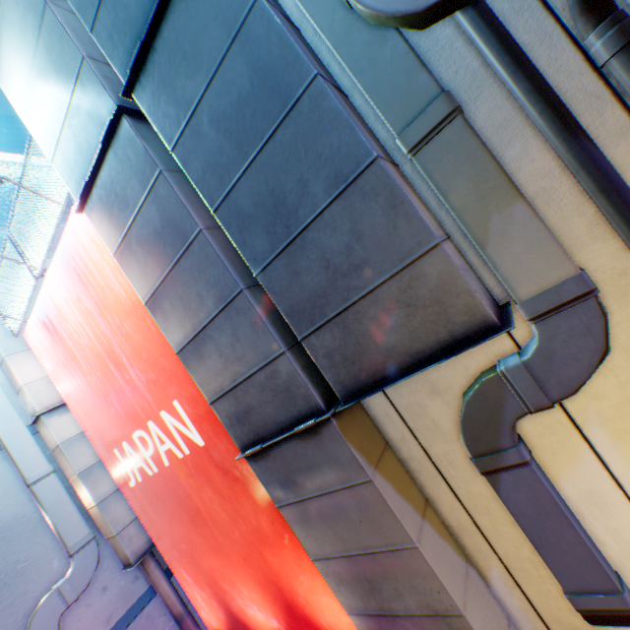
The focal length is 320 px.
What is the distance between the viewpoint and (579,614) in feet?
6.93

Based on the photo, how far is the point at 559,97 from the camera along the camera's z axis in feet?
4.87

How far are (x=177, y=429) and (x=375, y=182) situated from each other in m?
3.17

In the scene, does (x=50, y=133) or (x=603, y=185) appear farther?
(x=50, y=133)

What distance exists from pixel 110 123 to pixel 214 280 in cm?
131

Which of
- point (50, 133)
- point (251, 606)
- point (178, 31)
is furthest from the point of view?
point (251, 606)

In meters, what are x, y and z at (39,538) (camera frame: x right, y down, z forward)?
(-3.67, 2.99, 4.20)

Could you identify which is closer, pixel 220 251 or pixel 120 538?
pixel 220 251

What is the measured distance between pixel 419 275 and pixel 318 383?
1023 millimetres

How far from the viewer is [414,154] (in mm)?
1694

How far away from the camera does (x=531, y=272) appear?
1599mm

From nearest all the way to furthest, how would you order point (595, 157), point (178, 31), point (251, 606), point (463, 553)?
1. point (595, 157)
2. point (178, 31)
3. point (463, 553)
4. point (251, 606)

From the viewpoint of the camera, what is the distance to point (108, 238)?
266 centimetres

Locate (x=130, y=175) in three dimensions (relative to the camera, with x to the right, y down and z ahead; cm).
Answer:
(-136, -103, 233)

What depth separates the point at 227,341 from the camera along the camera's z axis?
2.32 m

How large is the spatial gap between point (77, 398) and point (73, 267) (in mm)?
2002

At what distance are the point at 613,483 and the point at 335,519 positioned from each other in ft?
5.65

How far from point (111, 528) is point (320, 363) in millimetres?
4603

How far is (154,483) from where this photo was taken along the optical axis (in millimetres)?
3984

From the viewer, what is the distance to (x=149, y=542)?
15.1 feet

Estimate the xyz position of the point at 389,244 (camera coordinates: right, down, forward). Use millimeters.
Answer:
(373, -353, 1579)

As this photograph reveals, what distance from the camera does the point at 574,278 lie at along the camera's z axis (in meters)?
1.51

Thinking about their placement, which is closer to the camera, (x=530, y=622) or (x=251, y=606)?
(x=530, y=622)
